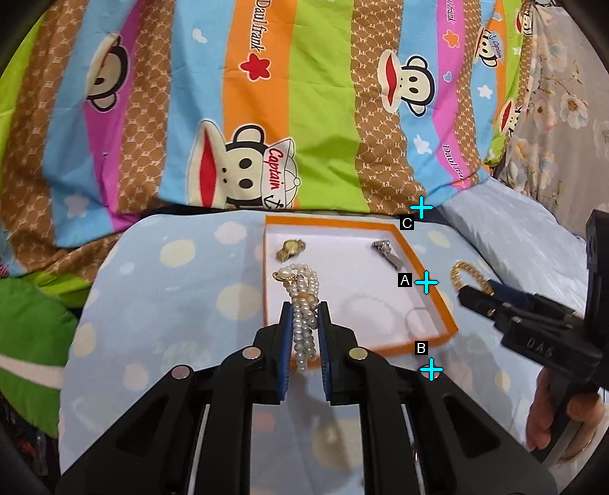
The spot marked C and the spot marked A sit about 10.1 inches from each other.
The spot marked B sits 2.5 inches from the camera.
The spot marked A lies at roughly 10.8 inches from the camera.
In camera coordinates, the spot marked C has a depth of 18.4 inches.
